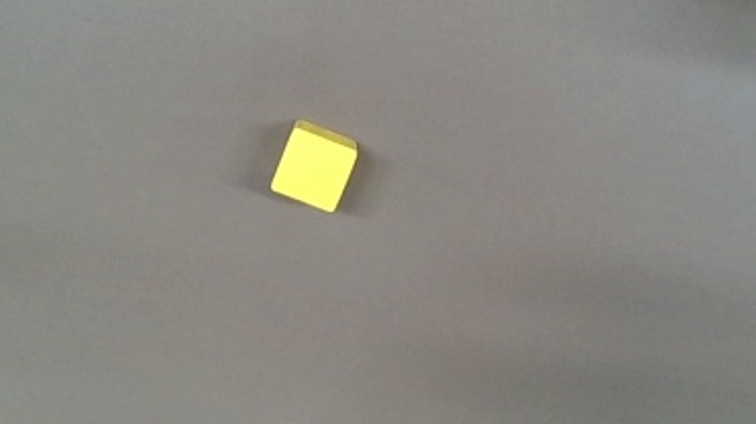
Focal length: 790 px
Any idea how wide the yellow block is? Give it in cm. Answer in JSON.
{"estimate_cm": 5.0}

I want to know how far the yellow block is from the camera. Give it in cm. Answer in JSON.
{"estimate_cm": 56.9}

